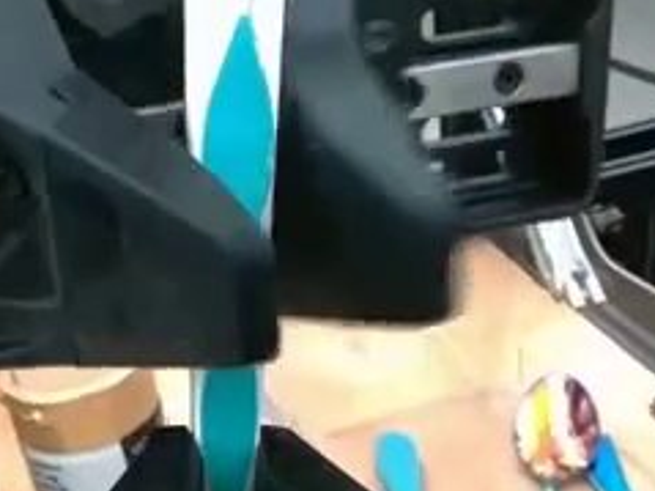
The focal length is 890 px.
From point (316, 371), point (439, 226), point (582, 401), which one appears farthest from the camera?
point (316, 371)

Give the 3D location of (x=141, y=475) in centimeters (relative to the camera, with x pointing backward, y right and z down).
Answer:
(-8.7, -1.9, 2.3)

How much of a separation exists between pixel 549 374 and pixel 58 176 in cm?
38.7

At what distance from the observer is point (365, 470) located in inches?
16.75

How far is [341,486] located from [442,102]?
0.10 m

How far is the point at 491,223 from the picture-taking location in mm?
169

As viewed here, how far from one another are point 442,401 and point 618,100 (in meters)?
2.87

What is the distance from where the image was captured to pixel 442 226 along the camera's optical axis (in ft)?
0.27

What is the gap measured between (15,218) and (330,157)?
50mm

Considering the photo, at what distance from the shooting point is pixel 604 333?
1.683 feet

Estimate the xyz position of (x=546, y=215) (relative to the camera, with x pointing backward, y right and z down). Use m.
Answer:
(-0.176, 0.039, -0.005)

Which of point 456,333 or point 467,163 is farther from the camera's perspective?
point 456,333

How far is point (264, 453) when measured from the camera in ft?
0.31

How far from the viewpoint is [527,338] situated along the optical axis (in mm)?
514

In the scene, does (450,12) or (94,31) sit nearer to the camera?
(94,31)

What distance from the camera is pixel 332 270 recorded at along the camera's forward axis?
0.10 m

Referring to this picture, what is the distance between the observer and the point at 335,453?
0.44 meters

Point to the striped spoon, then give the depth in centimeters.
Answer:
(237, 48), 8.6 centimeters
